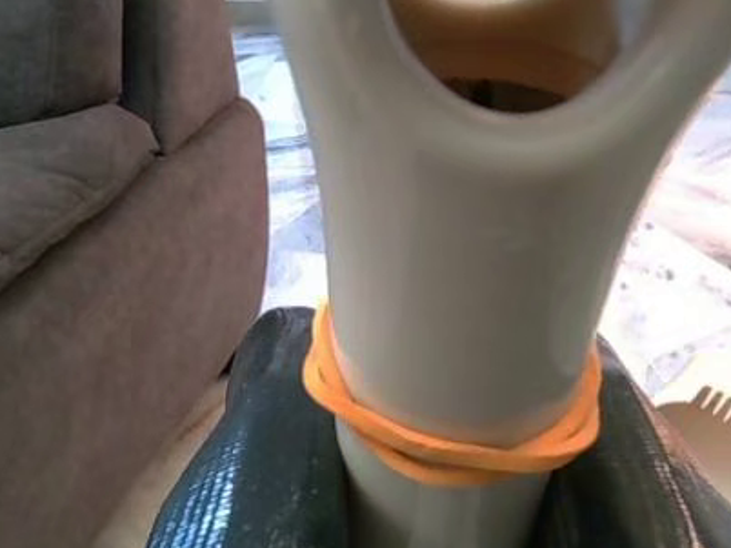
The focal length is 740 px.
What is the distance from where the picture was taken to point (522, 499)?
2.59 inches

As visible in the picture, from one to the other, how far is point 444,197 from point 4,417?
0.705m

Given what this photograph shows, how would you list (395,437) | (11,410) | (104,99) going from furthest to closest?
(104,99)
(11,410)
(395,437)

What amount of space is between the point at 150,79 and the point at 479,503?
0.896 m

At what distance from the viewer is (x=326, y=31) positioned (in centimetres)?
6.1

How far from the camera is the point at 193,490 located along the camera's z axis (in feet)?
0.217

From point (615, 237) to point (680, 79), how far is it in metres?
0.016

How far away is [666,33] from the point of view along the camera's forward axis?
61mm

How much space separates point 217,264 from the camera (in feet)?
3.314

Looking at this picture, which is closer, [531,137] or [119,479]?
[531,137]

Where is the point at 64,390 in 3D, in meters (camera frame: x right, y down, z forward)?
(-0.303, 0.117, 0.751)

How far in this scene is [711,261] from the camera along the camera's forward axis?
147.8 centimetres

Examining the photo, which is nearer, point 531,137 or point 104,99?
point 531,137

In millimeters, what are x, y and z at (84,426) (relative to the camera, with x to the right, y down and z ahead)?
(-299, 162, 791)

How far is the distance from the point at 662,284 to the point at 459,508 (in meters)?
1.465

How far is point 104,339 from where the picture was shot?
80.3cm

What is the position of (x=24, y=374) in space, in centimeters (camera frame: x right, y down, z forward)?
(-31.6, 9.3, 69.1)

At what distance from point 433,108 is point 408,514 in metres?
0.035

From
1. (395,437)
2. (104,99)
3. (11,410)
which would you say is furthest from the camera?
(104,99)

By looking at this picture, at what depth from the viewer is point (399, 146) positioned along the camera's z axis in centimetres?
6.5

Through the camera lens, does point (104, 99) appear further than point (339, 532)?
Yes

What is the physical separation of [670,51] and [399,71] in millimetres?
22

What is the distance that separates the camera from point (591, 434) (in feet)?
0.210
